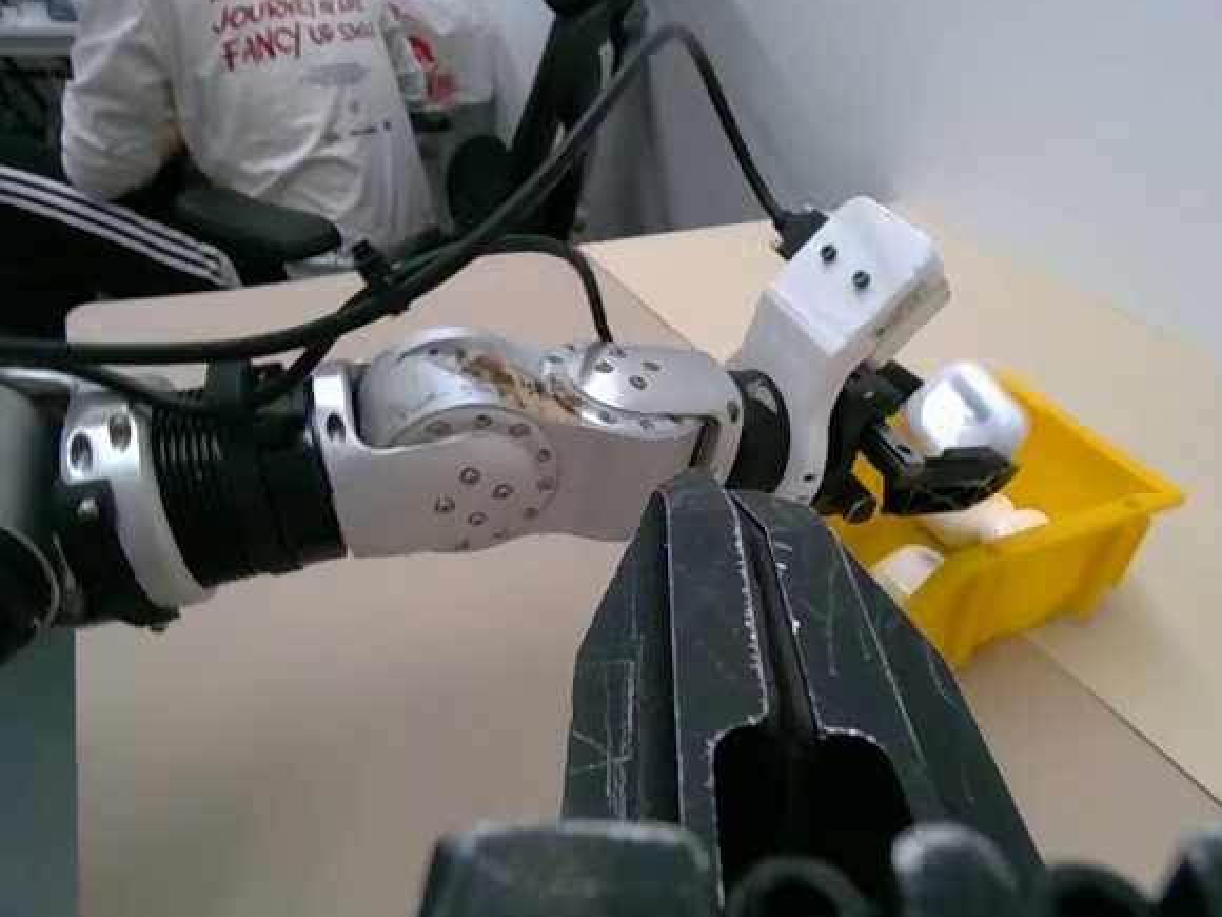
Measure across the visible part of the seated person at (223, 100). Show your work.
Actual size ≈ 47.3 cm
Opposite edges: (62, 100), (418, 100)
Size in pixels = 418 − 62 = 356 px
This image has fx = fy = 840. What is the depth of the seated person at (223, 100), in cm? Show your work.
Distance = focal length × actual size ÷ size in pixels = 840 × 47.3 ÷ 356 = 111.6 cm
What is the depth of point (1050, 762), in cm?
33.2
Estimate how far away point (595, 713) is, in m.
0.063
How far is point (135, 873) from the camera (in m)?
0.267
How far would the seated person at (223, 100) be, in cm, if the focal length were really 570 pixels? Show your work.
Distance = focal length × actual size ÷ size in pixels = 570 × 47.3 ÷ 356 = 75.7 cm
